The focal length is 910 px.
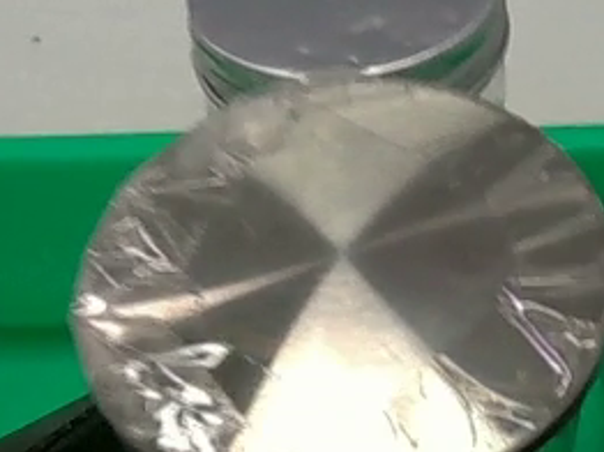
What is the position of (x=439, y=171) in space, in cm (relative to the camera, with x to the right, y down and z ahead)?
(1.8, -0.7, 12.0)

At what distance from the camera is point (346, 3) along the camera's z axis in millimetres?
162

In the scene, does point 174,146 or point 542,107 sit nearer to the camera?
point 174,146

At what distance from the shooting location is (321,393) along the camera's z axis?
10.3 cm

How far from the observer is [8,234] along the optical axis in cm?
27.1

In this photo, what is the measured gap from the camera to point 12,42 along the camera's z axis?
1.456ft

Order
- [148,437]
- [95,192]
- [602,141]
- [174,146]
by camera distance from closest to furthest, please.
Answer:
[148,437] → [174,146] → [602,141] → [95,192]

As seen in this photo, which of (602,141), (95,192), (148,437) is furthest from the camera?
(95,192)

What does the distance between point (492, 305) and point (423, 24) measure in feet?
0.21

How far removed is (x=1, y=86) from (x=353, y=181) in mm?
335

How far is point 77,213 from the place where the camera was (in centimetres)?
26.3

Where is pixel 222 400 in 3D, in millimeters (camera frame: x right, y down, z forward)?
(-9, 20, 104)

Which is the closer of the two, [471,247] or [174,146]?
[471,247]

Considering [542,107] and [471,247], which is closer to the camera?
[471,247]

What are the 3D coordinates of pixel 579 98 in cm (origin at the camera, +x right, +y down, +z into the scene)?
(11.2, -5.2, 36.0)

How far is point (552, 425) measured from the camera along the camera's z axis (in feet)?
0.32

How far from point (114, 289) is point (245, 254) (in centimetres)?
1.7

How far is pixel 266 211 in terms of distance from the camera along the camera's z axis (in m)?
0.12

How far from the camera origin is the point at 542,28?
0.39 m

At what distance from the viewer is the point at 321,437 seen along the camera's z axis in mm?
99

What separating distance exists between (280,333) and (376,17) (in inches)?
2.78

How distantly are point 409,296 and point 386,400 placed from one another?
0.047 feet

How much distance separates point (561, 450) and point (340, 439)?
0.03m
